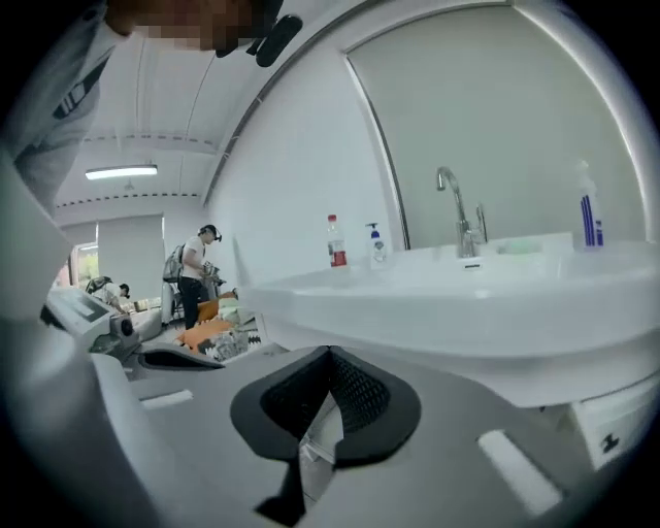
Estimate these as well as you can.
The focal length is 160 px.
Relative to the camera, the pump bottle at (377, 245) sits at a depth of 52 centimeters.
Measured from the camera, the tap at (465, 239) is 36 centimeters away.
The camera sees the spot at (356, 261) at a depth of 68 centimeters.
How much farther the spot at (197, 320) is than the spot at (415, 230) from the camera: 63 centimeters.
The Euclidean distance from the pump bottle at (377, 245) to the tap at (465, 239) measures 28 centimeters.
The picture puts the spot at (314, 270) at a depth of 89 centimeters.
